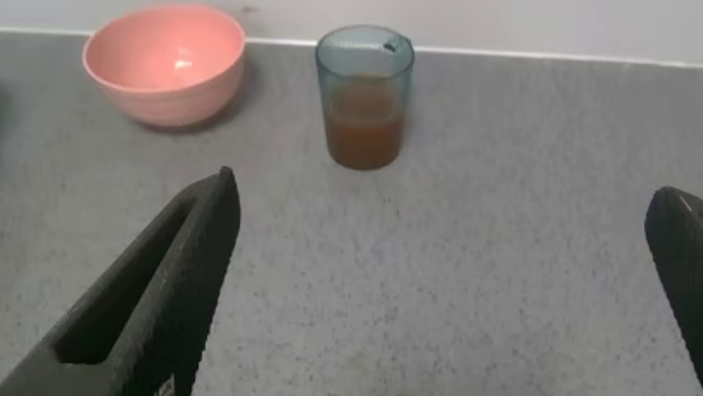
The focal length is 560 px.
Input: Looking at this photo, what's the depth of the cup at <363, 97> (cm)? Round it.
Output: Around 47cm.
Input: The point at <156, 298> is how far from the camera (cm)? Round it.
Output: Around 9cm.
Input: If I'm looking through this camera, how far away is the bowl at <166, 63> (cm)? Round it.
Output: Around 60cm.
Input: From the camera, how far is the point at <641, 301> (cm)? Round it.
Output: Around 43cm.
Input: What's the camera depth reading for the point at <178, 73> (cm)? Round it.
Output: Around 60cm.
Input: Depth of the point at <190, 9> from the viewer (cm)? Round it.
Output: Around 59cm.
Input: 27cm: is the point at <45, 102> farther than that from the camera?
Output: Yes.
